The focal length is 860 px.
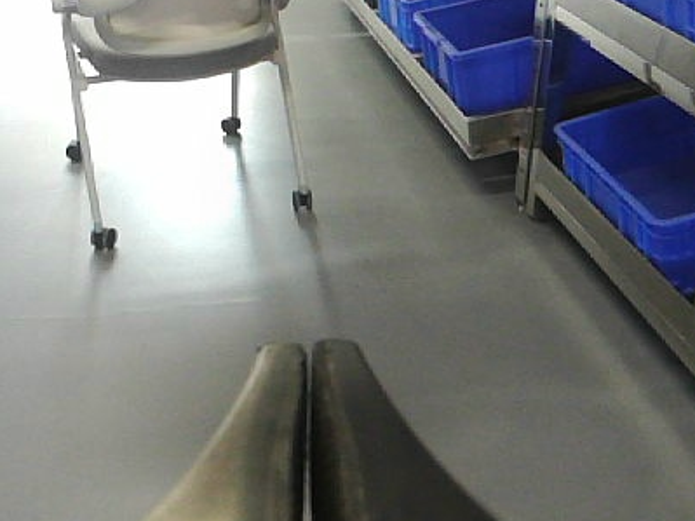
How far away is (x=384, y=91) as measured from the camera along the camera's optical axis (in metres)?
2.83

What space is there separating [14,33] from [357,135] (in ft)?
5.66

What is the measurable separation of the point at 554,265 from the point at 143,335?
0.89m

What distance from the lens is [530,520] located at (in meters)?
1.32

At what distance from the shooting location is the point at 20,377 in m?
1.61

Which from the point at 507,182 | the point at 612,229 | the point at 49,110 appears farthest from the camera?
the point at 49,110

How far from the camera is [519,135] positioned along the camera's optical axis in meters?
2.08

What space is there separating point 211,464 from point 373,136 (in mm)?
2465

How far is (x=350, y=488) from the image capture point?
8.3 centimetres

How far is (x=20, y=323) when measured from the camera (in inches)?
68.96

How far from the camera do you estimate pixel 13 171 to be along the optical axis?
2348 millimetres

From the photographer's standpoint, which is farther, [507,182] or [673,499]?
[507,182]

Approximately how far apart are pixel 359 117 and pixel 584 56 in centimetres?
86.1

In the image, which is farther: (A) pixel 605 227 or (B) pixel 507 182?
(B) pixel 507 182

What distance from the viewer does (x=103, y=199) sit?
2203mm

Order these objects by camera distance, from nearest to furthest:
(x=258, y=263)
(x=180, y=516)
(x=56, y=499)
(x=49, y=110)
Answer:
(x=180, y=516), (x=56, y=499), (x=258, y=263), (x=49, y=110)

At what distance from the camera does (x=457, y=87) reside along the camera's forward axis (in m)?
2.06

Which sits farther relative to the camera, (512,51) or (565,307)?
(512,51)

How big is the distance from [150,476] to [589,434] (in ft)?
2.35

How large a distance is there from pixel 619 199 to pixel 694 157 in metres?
0.30

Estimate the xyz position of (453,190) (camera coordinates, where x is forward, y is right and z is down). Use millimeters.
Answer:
(2220, 270, -179)

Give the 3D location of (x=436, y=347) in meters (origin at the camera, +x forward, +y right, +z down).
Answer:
(1.681, 0.168, 0.166)

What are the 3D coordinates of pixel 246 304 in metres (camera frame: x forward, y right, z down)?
(1.809, -0.213, 0.092)
